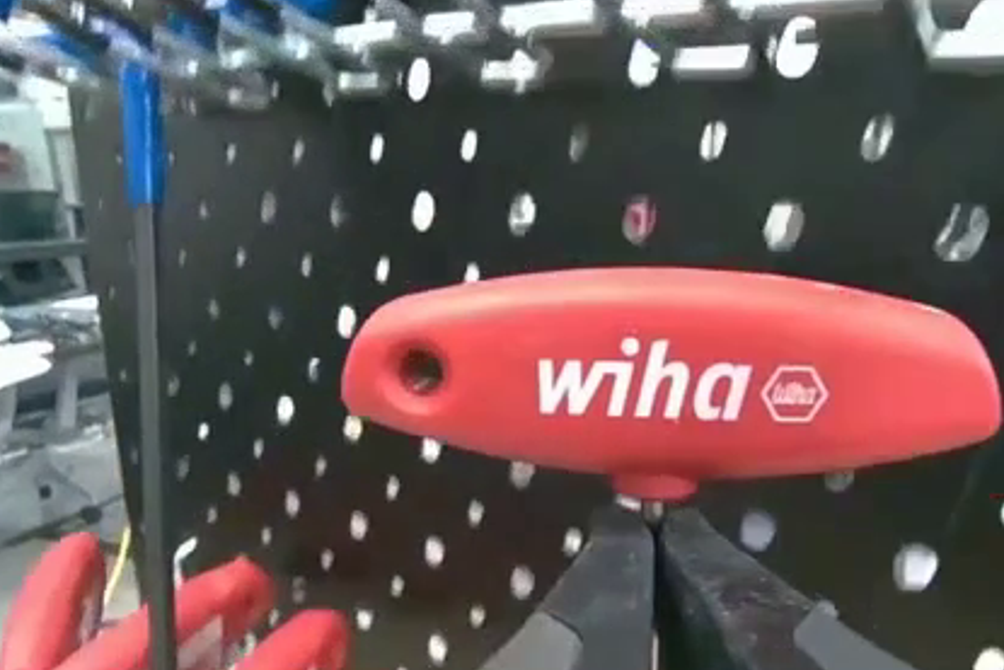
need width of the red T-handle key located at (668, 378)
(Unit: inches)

Probably around 1.1 inches.

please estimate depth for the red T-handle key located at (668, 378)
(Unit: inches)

Estimated at 3.5 inches.

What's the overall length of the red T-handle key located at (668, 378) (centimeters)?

I'd put the red T-handle key located at (668, 378) at 7.7 centimeters.

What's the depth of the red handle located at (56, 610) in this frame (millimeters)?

Roughly 181 millimeters.

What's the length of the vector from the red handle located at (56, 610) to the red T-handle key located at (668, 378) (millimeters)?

Roughly 169 millimeters.

